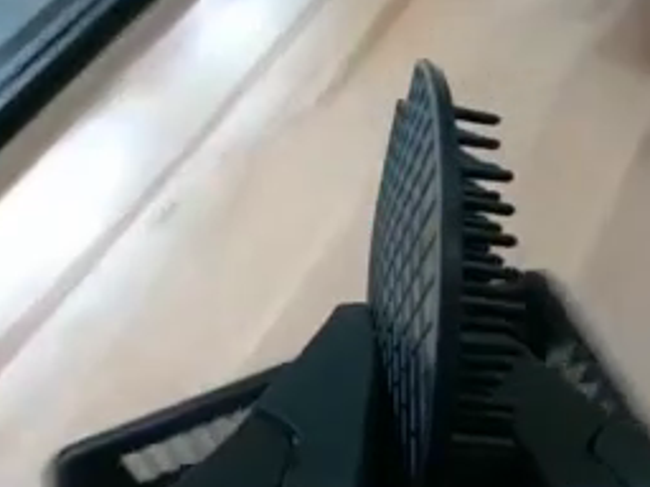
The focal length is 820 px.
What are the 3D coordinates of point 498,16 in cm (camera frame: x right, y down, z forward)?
(8.5, -11.1, 39.9)

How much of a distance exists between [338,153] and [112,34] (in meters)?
0.164

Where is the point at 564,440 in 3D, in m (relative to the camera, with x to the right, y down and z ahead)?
(0.020, 0.017, 0.070)

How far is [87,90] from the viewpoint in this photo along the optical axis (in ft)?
1.390

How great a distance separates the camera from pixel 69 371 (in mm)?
318

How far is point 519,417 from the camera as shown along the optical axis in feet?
0.247

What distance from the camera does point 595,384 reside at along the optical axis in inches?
8.67

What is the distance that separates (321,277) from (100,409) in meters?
0.096

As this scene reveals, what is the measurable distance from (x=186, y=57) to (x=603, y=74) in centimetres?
20.6

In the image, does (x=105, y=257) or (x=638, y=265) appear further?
(x=105, y=257)

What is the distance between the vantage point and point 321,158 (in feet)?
1.191

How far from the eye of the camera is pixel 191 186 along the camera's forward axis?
36.6cm

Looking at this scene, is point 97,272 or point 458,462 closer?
point 458,462

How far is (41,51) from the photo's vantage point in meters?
0.420

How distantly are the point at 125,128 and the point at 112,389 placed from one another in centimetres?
14.4

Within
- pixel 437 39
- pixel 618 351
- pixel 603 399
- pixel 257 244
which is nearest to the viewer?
pixel 603 399

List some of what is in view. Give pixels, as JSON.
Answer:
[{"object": "flat black round disc", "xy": [425, 237]}, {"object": "black basket", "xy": [176, 457]}]

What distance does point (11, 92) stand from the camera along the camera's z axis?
0.404 meters
